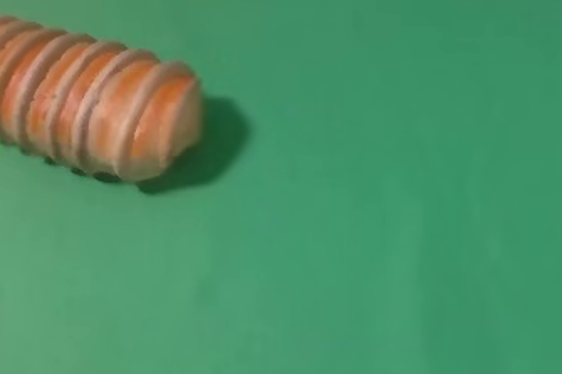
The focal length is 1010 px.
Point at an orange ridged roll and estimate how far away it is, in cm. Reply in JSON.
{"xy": [86, 103], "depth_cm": 44.3}
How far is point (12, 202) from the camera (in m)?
0.468
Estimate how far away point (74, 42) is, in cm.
46.9
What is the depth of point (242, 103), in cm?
49.2
